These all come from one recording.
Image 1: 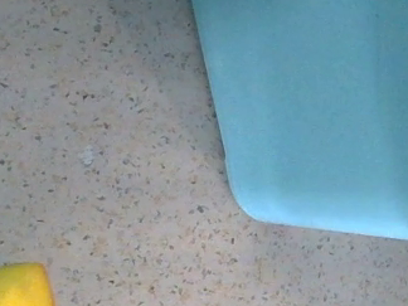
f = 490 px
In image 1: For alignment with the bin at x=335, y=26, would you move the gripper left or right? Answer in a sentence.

Measured against the claw, the bin at x=335, y=26 lies right.

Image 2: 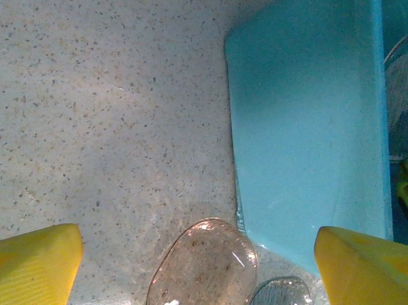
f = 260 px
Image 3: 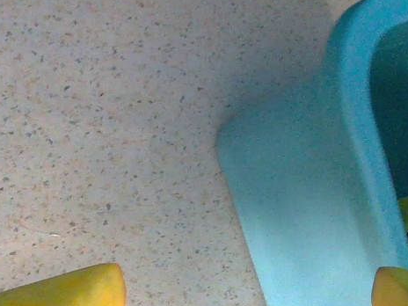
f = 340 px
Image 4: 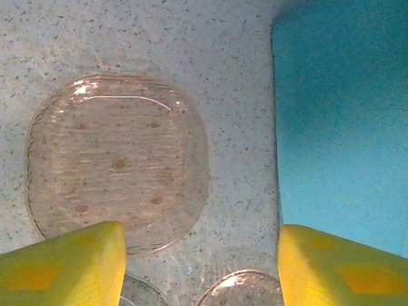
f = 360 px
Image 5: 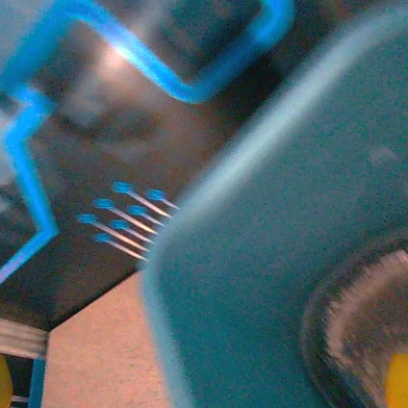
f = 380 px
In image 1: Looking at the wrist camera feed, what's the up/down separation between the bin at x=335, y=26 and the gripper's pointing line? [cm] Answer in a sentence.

In the eye-in-hand camera, the up/down gap between the gripper's aim and the bin at x=335, y=26 is 1.3 cm up.

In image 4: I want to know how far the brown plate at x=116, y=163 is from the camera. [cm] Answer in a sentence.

The camera is separated from the brown plate at x=116, y=163 by 29.3 cm.

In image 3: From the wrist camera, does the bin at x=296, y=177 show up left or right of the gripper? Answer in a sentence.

In the photo, the bin at x=296, y=177 is found to the right of the gripper.

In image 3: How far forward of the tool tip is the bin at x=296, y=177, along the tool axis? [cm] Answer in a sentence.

The forward distance from the fingertips along the approach axis to the bin at x=296, y=177 is 9.5 cm.

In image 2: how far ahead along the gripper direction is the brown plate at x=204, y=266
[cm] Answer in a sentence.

The remaining forward travel before the fingers are even with the brown plate at x=204, y=266 is 14.5 cm.

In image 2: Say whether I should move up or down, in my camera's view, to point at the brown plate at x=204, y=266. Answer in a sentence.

To face the brown plate at x=204, y=266 head-on, the arm should shift in its camera frame down.

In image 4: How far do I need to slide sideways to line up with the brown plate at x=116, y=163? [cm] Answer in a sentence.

The left-right offset of the brown plate at x=116, y=163 with respect to the end effector is 7.0 cm to the left.

